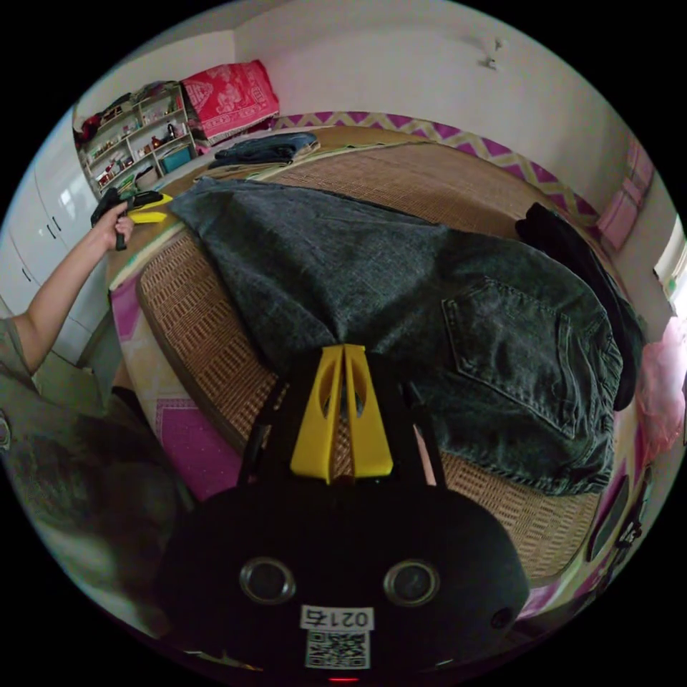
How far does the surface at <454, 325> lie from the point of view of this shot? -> Roughly 7 in.
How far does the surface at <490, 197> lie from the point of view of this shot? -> Roughly 15 in.
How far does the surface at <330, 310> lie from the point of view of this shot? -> Roughly 7 in.
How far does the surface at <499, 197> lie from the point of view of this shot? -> Roughly 16 in.
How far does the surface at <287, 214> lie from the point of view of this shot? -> Roughly 10 in.
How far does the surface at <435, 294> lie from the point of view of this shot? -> Roughly 8 in.
